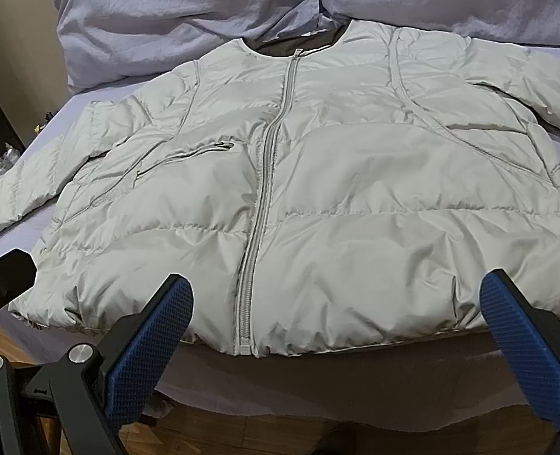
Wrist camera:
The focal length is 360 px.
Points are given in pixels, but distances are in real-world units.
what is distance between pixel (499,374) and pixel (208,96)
About 48.2cm apart.
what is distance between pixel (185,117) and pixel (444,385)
About 43.9cm apart.
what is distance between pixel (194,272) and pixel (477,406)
About 25.3cm apart.
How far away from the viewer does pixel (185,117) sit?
Depth: 47.0cm.
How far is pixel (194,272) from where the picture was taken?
26.5cm or so.
